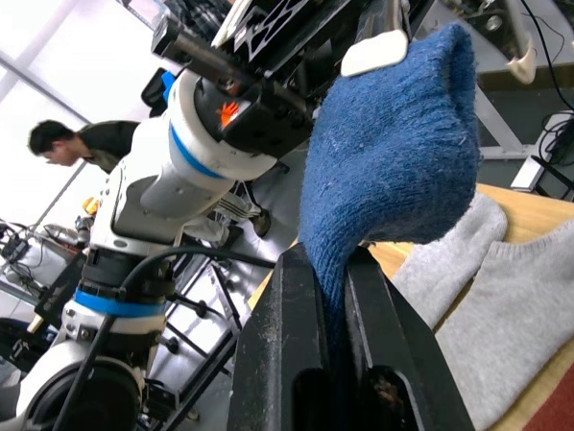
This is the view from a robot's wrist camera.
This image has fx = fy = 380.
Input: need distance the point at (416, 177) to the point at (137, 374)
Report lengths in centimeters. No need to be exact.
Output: 25 cm
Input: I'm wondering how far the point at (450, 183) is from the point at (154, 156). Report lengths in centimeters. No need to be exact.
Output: 19 cm
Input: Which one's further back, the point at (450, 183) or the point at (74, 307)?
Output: the point at (74, 307)
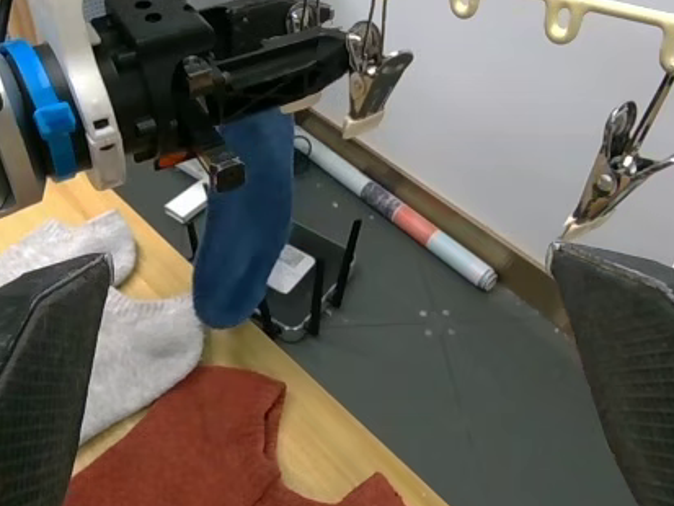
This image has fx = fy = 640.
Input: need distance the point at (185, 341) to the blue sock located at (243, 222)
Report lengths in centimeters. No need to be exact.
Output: 10 cm
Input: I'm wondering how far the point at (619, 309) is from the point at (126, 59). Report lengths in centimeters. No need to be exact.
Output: 18 cm
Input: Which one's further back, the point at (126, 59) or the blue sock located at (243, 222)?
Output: the blue sock located at (243, 222)
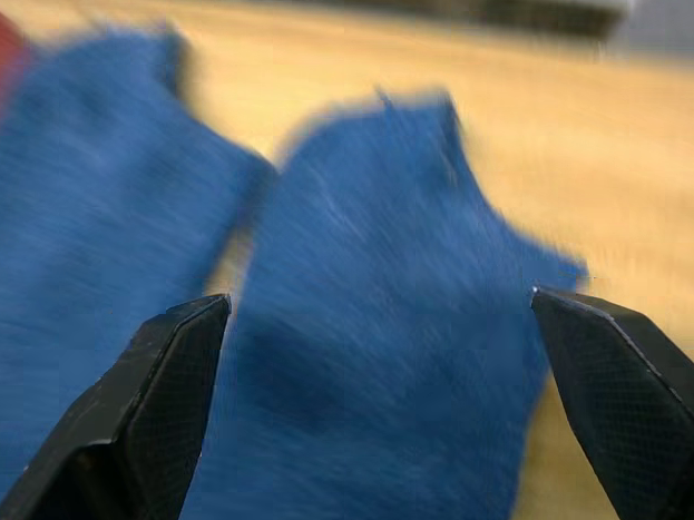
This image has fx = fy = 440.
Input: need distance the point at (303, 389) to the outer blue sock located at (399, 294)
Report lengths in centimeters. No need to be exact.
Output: 3 cm
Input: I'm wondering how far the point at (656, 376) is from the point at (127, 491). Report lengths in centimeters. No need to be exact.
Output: 8 cm
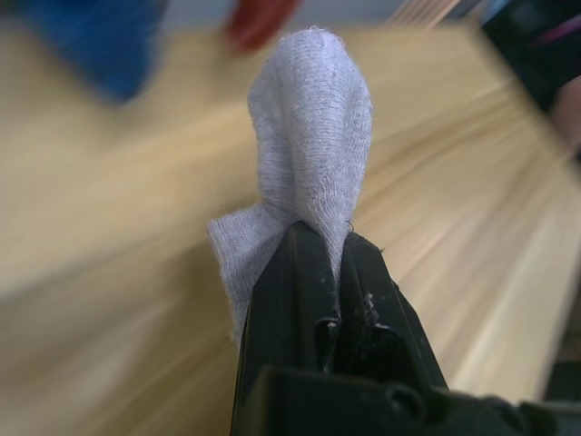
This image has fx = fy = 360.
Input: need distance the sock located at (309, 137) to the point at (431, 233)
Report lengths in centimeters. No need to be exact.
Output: 17 cm
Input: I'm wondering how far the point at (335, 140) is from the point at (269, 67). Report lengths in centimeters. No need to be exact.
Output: 3 cm
